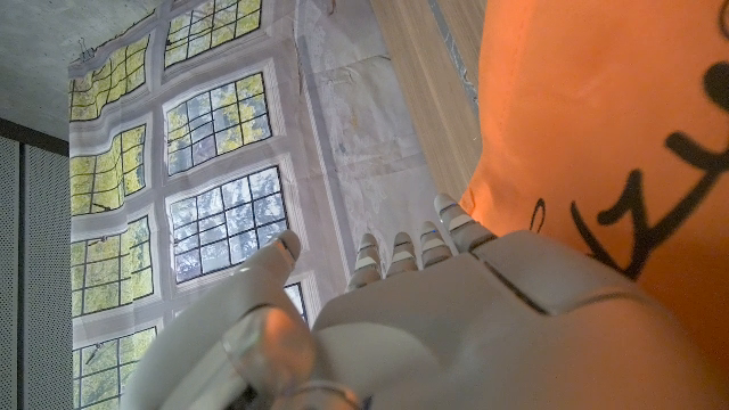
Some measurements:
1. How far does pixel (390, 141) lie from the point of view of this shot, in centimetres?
Along the camera's viewing axis, pixel (390, 141) is 51.9 cm out.
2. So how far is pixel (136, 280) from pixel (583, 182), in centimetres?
distance from pixel (136, 280) to pixel (583, 182) is roughly 77.5 cm
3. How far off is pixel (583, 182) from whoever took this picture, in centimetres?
Relative to the camera, pixel (583, 182) sits at a depth of 10.5 cm.
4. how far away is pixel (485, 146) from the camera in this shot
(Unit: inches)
The depth of pixel (485, 146) is 7.1 in.
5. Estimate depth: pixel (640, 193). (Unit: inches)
Pixel (640, 193) has a depth from the camera of 3.3 in.
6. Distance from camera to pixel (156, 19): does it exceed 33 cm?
yes
